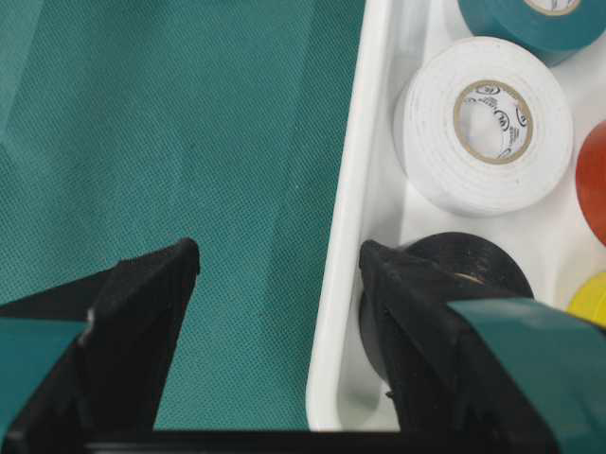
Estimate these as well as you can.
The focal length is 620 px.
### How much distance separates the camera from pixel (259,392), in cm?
24.2

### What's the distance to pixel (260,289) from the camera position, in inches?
9.8

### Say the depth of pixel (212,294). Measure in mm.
244

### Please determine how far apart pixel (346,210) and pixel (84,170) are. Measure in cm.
10.3

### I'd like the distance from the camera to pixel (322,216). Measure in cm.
25.9

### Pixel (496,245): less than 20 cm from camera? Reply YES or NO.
NO.

